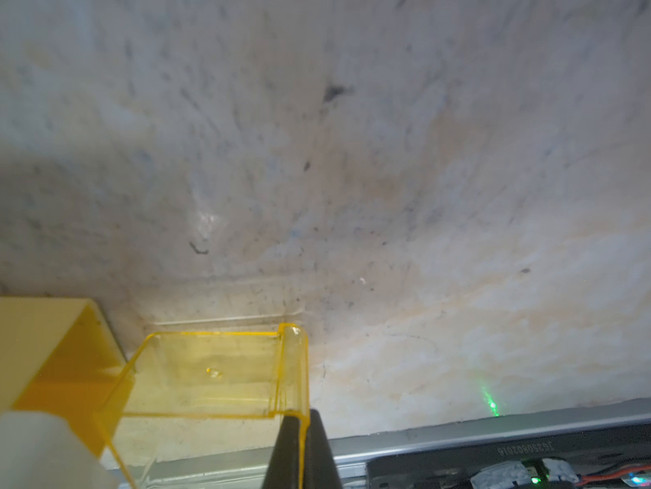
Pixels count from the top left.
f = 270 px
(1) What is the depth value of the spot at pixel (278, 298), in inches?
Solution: About 3.4 in.
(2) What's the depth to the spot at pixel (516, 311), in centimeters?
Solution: About 10.4 cm.
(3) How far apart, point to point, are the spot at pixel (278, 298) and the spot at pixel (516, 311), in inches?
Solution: About 3.4 in.
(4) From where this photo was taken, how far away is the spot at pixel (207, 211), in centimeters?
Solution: About 6.6 cm.
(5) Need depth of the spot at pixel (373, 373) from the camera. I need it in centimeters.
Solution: About 11.8 cm.
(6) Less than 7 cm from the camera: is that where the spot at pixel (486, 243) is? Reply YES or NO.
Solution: NO.
